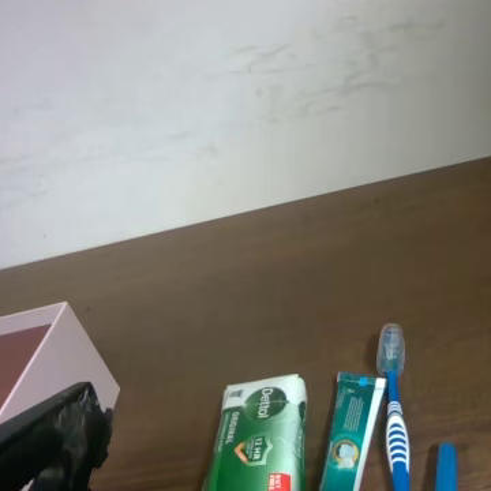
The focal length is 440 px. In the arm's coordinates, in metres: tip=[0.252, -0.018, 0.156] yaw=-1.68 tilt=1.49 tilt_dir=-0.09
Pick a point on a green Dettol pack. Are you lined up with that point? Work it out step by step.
Green Dettol pack: at (257, 464)
Going straight down, the gripper lands: below the picture
Error right in the picture ≈ -0.059 m
Error up in the picture ≈ 0.086 m
Picture right, in the arm's axes = (cos(yaw), sin(yaw)) = (cos(-1.68), sin(-1.68)) = (-0.109, -0.994)
Picture up, in the arm's axes = (-sin(yaw), cos(yaw)) = (0.994, -0.109)
Move = error right × picture right + error up × picture up = -0.059 × (-0.109, -0.994) + 0.086 × (0.994, -0.109) = (0.092, 0.049) m
New position = tip + move = (0.252, -0.018) + (0.092, 0.049) = (0.344, 0.031) m
Length of the move = √(0.092² + 0.049²) = 0.104 m
Lined up (within 0.02 m)? 0.104 ≥ 0.02, so no
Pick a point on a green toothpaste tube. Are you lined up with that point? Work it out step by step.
Green toothpaste tube: at (358, 397)
Going straight down, the gripper lands: below the picture
Error right in the picture ≈ -0.002 m
Error up in the picture ≈ 0.139 m
Picture right, in the arm's axes = (cos(yaw), sin(yaw)) = (cos(-1.68), sin(-1.68)) = (-0.109, -0.994)
Picture up, in the arm's axes = (-sin(yaw), cos(yaw)) = (0.994, -0.109)
Move = error right × picture right + error up × picture up = -0.002 × (-0.109, -0.994) + 0.139 × (0.994, -0.109) = (0.138, -0.013) m
New position = tip + move = (0.252, -0.018) + (0.138, -0.013) = (0.390, -0.031) m
Length of the move = √(0.138² + (-0.013)²) = 0.139 m
Lined up (within 0.02 m)? 0.139 ≥ 0.02, so no
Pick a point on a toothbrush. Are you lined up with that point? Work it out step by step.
Toothbrush: at (390, 352)
Going straight down, the gripper lands: below the picture
Error right in the picture ≈ 0.025 m
Error up in the picture ≈ 0.168 m
Picture right, in the arm's axes = (cos(yaw), sin(yaw)) = (cos(-1.68), sin(-1.68)) = (-0.109, -0.994)
Picture up, in the arm's axes = (-sin(yaw), cos(yaw)) = (0.994, -0.109)
Move = error right × picture right + error up × picture up = 0.025 × (-0.109, -0.994) + 0.168 × (0.994, -0.109) = (0.164, -0.043) m
New position = tip + move = (0.252, -0.018) + (0.164, -0.043) = (0.416, -0.061) m
Length of the move = √(0.164² + (-0.043)²) = 0.170 m
Lined up (within 0.02 m)? 0.170 ≥ 0.02, so no
